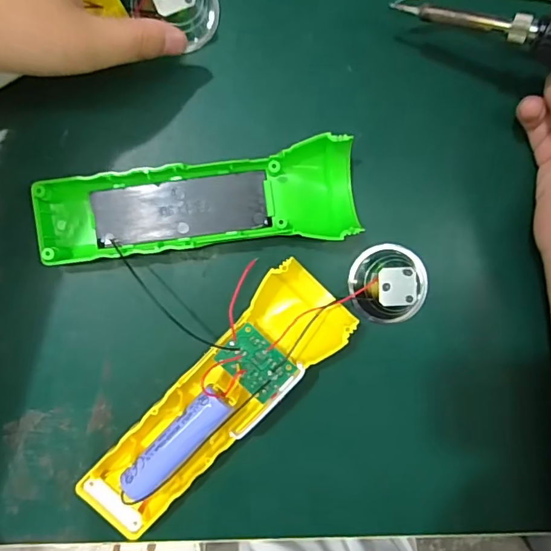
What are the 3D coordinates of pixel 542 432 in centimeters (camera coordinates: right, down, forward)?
(15.2, 9.0, 27.8)

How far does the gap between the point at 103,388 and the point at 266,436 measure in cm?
9.3

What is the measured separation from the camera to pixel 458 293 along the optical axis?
0.28 meters

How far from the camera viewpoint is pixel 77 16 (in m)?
0.19

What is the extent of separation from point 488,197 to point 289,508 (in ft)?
0.68

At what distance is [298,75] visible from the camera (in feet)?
0.89

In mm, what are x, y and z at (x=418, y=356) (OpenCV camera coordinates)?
(81, 46, 275)

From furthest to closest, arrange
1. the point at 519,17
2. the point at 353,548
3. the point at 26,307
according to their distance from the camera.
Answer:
the point at 353,548
the point at 26,307
the point at 519,17

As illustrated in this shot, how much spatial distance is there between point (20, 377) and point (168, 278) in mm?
94

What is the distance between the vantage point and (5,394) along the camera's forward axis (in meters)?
0.26

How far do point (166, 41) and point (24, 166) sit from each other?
9.9cm

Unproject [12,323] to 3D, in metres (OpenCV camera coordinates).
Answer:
(-0.142, 0.026, 0.262)

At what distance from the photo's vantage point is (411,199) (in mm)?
278

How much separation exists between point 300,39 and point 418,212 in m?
0.12

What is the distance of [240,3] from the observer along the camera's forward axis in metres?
0.26

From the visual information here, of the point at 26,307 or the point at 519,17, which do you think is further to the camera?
the point at 26,307

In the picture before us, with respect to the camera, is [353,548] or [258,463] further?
[353,548]

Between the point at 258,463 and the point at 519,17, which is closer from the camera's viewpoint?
the point at 519,17

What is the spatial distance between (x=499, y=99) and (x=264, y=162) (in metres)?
0.14

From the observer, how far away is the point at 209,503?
0.871 feet

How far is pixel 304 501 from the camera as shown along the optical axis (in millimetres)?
271

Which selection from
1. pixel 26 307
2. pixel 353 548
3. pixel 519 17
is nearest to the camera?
pixel 519 17

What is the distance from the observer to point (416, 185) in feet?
0.91
